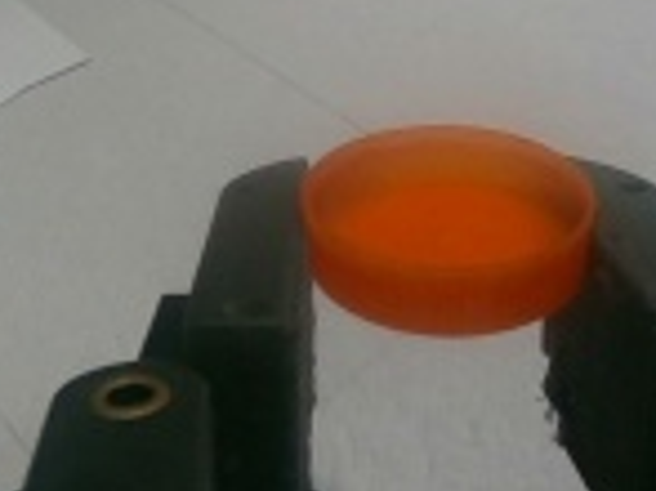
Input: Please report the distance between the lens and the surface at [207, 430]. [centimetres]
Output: 6.7 cm
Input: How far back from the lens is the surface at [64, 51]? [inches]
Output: 9.0 in
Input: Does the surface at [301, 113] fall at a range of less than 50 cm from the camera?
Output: yes
